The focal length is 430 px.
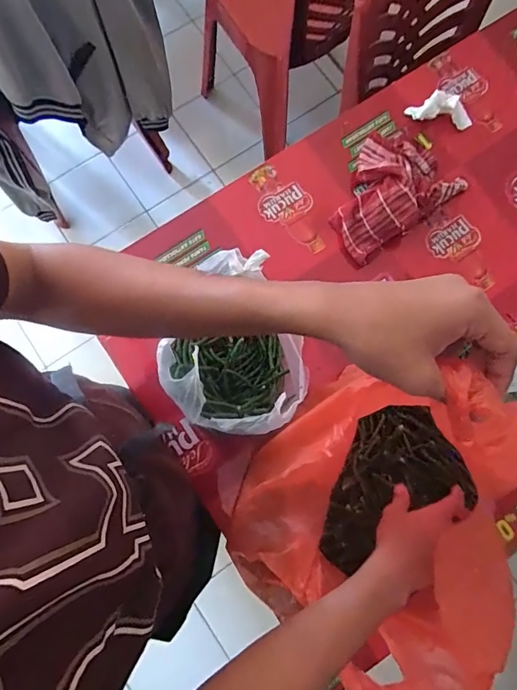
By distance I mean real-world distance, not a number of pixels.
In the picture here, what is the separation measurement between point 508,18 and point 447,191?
419 mm

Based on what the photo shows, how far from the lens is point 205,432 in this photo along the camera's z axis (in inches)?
28.43

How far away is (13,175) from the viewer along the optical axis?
1125 millimetres

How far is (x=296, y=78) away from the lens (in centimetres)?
155.7

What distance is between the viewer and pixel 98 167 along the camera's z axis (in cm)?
161.8

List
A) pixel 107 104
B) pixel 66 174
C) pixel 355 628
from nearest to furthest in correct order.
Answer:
pixel 355 628 → pixel 107 104 → pixel 66 174

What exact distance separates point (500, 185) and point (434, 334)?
0.727m

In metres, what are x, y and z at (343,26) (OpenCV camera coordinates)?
(0.222, -0.829, 1.119)

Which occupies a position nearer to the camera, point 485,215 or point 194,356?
point 194,356

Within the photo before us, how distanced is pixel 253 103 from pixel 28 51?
103.7cm

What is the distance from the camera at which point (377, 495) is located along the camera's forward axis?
0.595 m

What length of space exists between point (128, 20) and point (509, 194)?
36.09 inches

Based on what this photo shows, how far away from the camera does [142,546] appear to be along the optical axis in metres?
0.350

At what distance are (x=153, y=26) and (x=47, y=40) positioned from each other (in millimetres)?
256

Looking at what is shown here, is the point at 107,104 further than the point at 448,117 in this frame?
Yes

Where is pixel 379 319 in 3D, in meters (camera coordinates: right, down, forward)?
(0.076, -0.016, 0.271)

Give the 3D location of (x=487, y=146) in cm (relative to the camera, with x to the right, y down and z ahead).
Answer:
(44.8, -38.9, 84.0)

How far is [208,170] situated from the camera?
1.642m

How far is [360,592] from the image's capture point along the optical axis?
0.437m

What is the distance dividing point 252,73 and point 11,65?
971mm

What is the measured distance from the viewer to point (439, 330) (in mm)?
271

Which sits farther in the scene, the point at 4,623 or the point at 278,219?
the point at 278,219

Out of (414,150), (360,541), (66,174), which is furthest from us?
(66,174)
